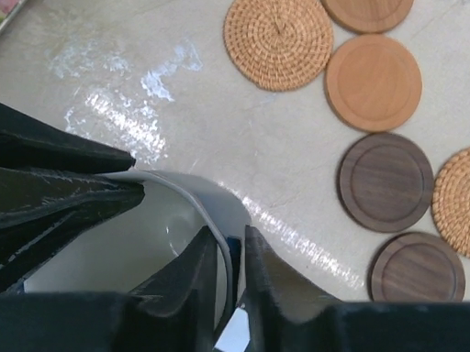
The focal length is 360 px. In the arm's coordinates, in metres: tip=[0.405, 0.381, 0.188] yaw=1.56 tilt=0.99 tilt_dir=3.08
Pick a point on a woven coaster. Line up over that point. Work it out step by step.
Woven coaster: at (276, 33)
Going straight down, the gripper lands at: (230, 234)
Error right in the image: about 0.051 m
Error up in the image: about 0.176 m
Image right, in the arm's axes = (cos(yaw), sin(yaw)) = (cos(1.56), sin(1.56)) = (0.011, 1.000)
Image up, in the arm's axes = (-sin(yaw), cos(yaw)) = (-1.000, 0.011)
Move = error right * image right + error up * image up = 0.051 * (0.011, 1.000) + 0.176 * (-1.000, 0.011) = (-0.175, 0.053) m
Target = tip + move = (0.405, 0.381) + (-0.175, 0.053) = (0.230, 0.434) m
Length of the move = sqrt((-0.175)^2 + 0.053^2) = 0.183 m
Lined up before the move (within 0.02 m)? 0.183 >= 0.02, so no
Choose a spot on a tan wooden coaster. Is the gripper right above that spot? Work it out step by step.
Tan wooden coaster: at (372, 80)
Going straight down, the gripper lands at: (230, 234)
Error right in the image: about 0.138 m
Error up in the image: about 0.136 m
Image right, in the arm's axes = (cos(yaw), sin(yaw)) = (cos(1.56), sin(1.56)) = (0.011, 1.000)
Image up, in the arm's axes = (-sin(yaw), cos(yaw)) = (-1.000, 0.011)
Move = error right * image right + error up * image up = 0.138 * (0.011, 1.000) + 0.136 * (-1.000, 0.011) = (-0.134, 0.139) m
Target = tip + move = (0.405, 0.381) + (-0.134, 0.139) = (0.271, 0.520) m
Length of the move = sqrt((-0.134)^2 + 0.139^2) = 0.193 m
Lined up (within 0.02 m)? 0.193 >= 0.02, so no
